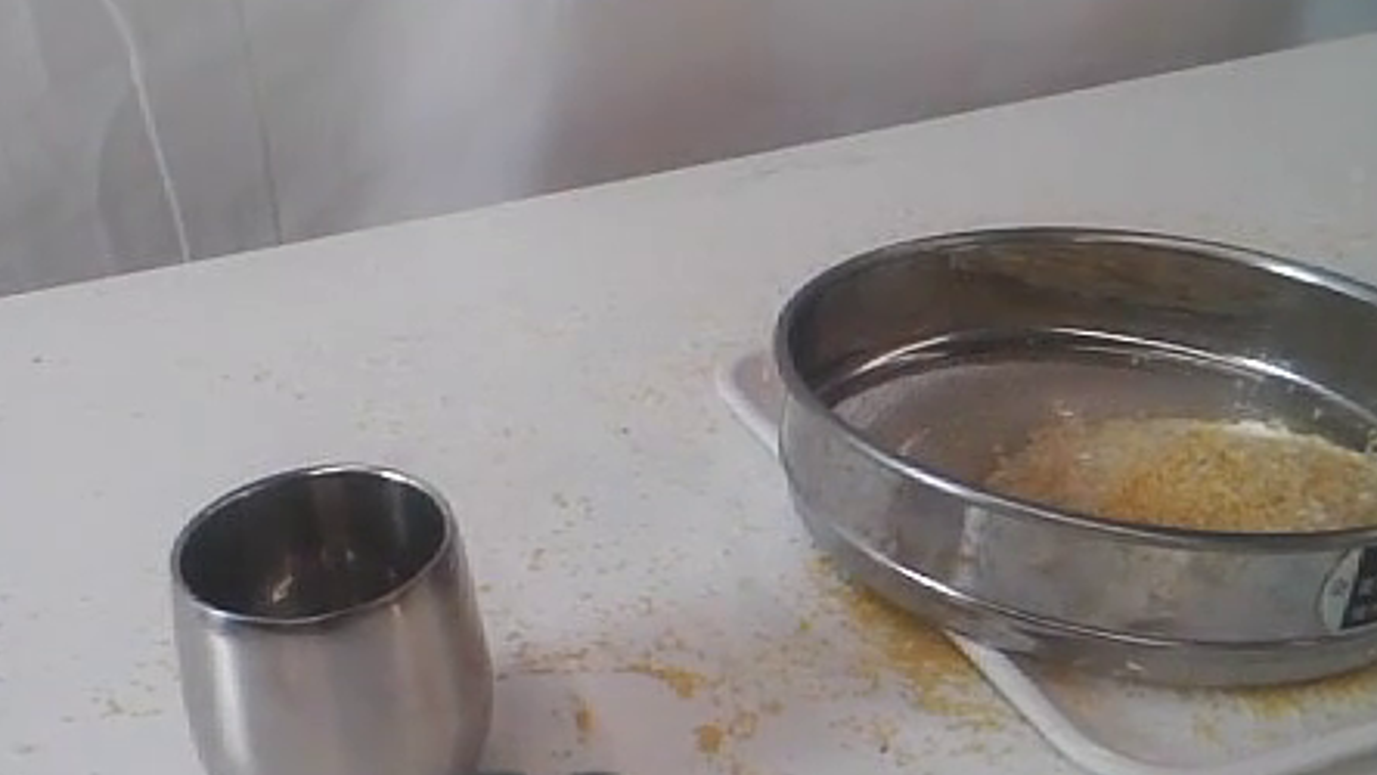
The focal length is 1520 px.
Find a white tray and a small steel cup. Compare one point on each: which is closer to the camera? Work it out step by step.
White tray: at (1164, 742), depth ≈ 38.4 cm
Small steel cup: at (330, 640), depth ≈ 33.2 cm
Comparison: 33.2 < 38.4
Closer: small steel cup
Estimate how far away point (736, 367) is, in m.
0.562
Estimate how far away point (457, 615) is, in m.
0.355
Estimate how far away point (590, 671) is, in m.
0.425
